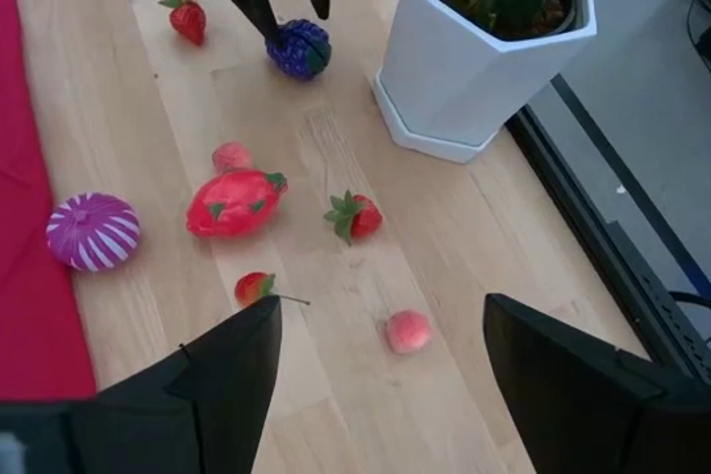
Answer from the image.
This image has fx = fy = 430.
### Report the distance the large red fruit lies ahead of the fingertips along the gripper's heading. Answer in m. No need to be exact.
About 0.19 m

### left or right for the large red fruit
Left

### How far forward is the strawberry, measured from the fingertips along where the gripper points (m)? No need to be exact.
About 0.21 m

